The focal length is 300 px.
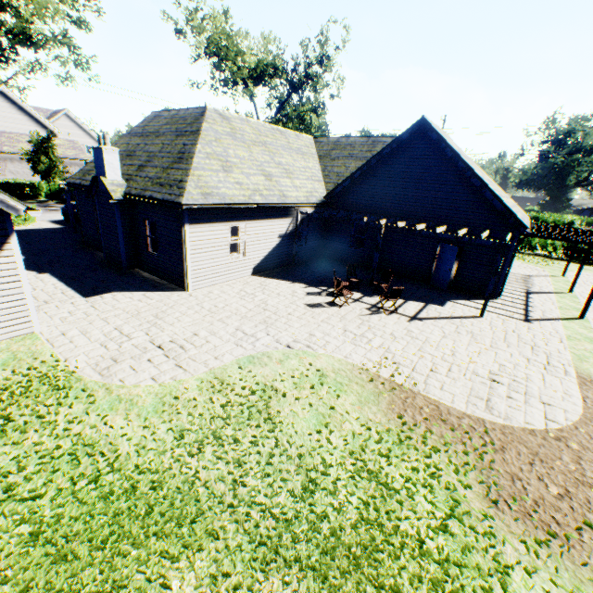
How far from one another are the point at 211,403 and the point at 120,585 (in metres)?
3.07

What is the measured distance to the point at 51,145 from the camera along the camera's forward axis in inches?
1227

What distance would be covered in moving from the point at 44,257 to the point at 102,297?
278 inches

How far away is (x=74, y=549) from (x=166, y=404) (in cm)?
263

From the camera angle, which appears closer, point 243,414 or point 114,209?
point 243,414

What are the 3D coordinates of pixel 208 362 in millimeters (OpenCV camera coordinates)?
(-2252, 1704, 7625)

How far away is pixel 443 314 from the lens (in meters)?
12.0

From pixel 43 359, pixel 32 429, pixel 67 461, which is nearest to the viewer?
pixel 67 461

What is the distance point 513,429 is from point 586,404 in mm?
2730

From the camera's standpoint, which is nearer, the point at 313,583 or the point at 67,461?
the point at 313,583

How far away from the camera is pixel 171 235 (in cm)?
1181

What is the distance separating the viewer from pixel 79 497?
13.9 feet

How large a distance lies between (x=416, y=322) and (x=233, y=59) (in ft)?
114

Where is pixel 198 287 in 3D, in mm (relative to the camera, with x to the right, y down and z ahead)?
(-4077, -367, 12367)

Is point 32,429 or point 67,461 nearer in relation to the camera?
point 67,461

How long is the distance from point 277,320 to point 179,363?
3720 millimetres

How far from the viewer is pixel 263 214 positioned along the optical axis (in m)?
14.2

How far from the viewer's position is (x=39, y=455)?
482cm

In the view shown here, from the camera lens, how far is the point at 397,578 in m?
3.71

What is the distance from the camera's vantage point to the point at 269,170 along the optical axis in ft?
51.8

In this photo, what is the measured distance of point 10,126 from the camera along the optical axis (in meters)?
38.9

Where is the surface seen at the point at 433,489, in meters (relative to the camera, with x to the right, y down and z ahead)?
(2.23, 3.15, 4.84)

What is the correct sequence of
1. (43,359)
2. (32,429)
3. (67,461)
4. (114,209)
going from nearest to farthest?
(67,461) → (32,429) → (43,359) → (114,209)
